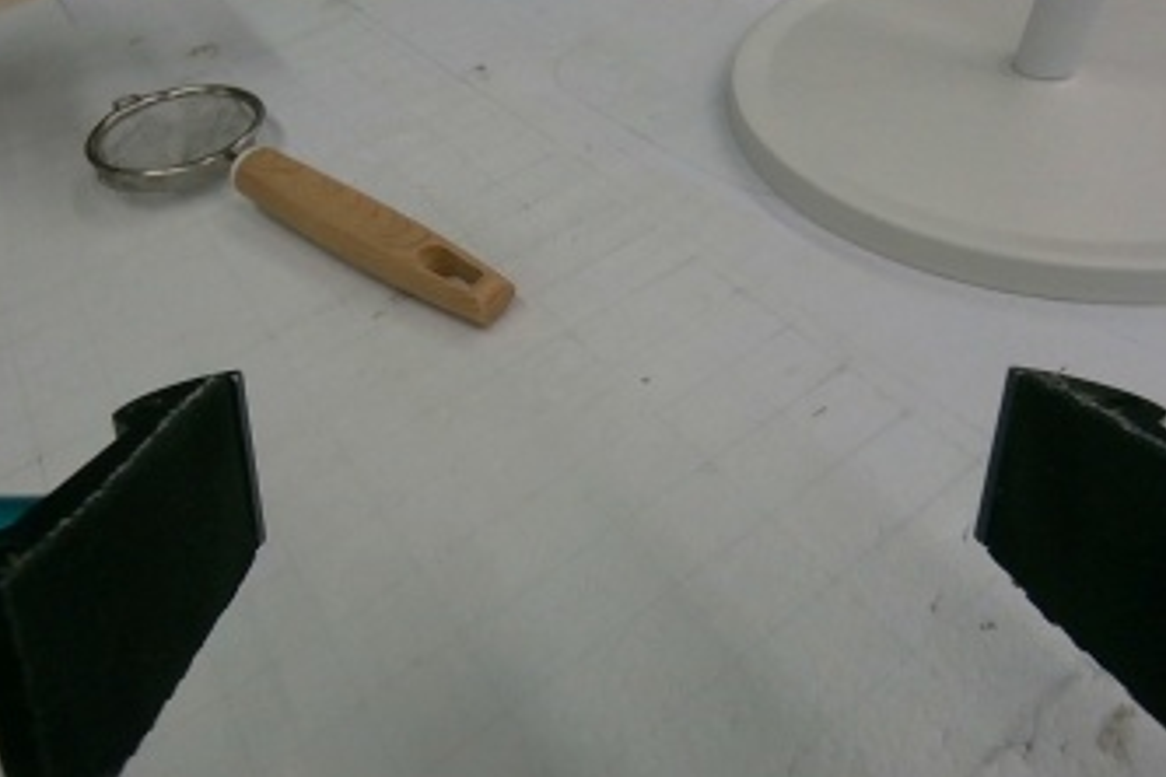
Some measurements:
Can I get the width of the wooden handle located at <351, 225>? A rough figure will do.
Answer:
About 0.02 m
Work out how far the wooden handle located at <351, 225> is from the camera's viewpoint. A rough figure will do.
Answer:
About 0.24 m
